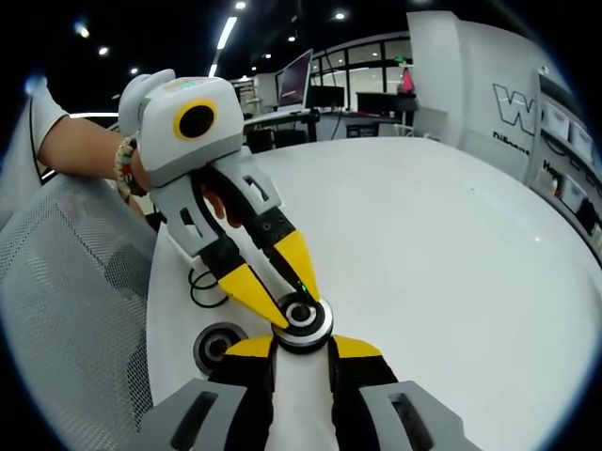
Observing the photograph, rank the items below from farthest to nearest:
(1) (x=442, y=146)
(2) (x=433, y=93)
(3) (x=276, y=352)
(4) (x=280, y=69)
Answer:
(4) (x=280, y=69) → (2) (x=433, y=93) → (1) (x=442, y=146) → (3) (x=276, y=352)

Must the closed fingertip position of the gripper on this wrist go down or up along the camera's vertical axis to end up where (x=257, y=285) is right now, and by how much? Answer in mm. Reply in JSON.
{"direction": "up", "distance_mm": 34}

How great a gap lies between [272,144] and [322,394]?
3.449m

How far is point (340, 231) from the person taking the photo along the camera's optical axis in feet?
0.726

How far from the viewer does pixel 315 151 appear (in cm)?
51.5

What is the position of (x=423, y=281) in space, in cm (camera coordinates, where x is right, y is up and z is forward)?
(11.0, -3.9, 15.5)

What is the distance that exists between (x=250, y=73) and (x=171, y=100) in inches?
232.86

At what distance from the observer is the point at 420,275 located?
161mm

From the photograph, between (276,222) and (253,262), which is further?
(253,262)

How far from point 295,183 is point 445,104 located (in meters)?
2.249

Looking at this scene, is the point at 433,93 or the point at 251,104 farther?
the point at 251,104

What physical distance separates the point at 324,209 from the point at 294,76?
26.58 inches

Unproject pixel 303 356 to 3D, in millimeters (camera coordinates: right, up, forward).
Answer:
(0, -78, 116)

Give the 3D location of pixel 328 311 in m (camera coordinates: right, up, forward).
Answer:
(0.017, -0.048, 0.124)

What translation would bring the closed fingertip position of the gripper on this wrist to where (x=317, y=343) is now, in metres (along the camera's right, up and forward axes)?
(0.005, -0.005, -0.011)

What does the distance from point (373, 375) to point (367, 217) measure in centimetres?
20.0

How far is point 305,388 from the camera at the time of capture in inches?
3.88

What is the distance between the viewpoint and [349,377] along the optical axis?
0.066 meters

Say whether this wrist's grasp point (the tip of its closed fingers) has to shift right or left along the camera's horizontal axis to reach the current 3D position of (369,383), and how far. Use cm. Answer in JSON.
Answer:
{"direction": "right", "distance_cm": 2.2}

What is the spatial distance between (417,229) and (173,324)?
277 mm

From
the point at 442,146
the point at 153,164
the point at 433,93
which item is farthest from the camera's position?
the point at 433,93

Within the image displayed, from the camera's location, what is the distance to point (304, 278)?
0.127m

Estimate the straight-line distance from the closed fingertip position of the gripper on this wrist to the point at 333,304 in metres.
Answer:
0.031

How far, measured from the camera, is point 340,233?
0.714 ft

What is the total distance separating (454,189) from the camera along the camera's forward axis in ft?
1.028

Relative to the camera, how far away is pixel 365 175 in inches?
14.03

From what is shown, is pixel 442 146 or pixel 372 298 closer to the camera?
pixel 372 298
